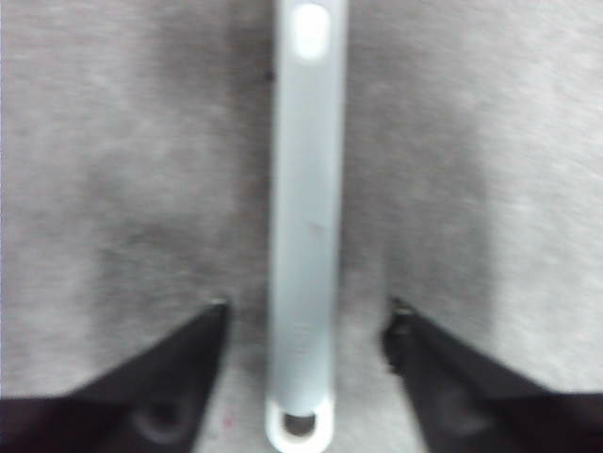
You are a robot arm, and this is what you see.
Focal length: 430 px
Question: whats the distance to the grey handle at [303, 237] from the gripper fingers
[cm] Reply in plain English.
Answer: About 2.6cm.

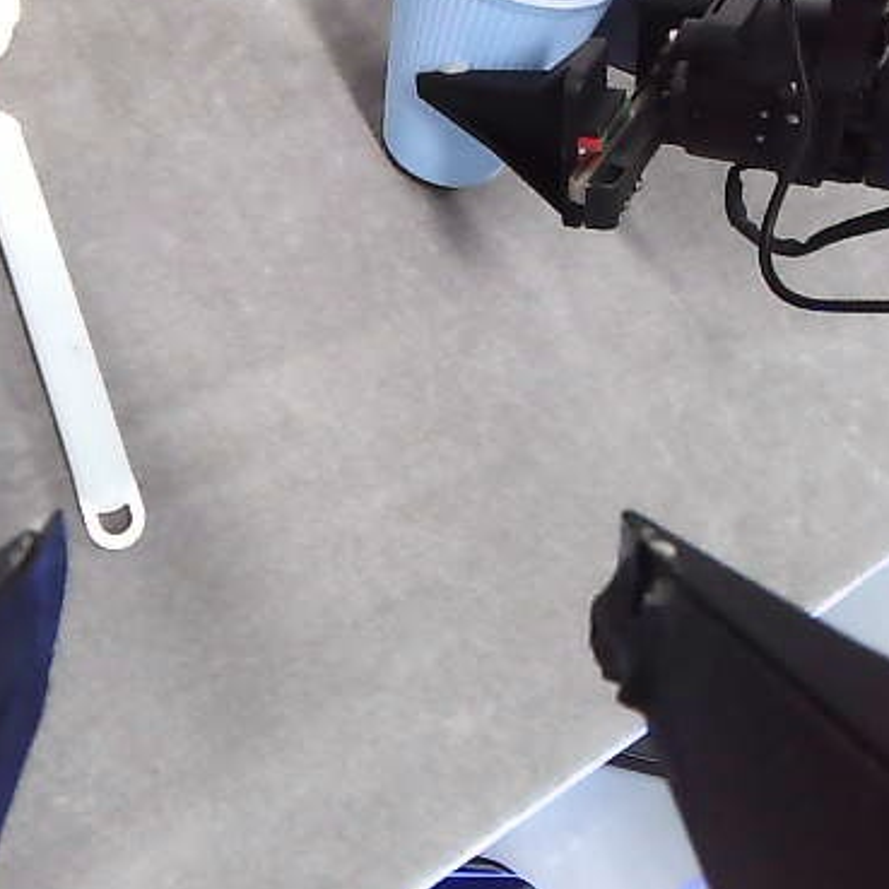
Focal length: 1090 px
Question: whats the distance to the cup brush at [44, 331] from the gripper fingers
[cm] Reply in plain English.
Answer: About 26.2cm.

